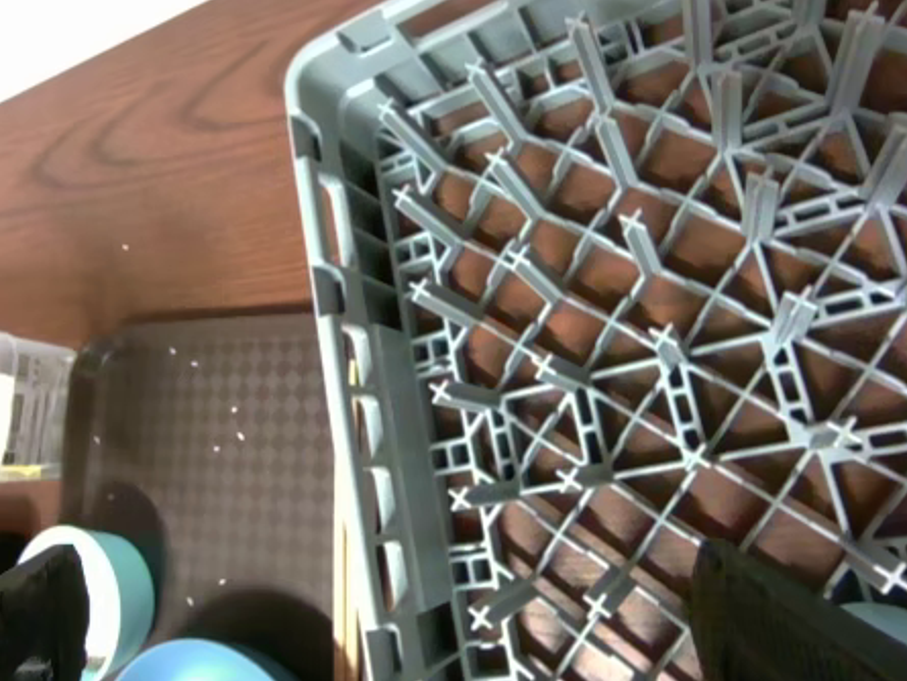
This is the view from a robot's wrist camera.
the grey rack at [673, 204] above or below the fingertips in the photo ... above
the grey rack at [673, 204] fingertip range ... 33.2 cm
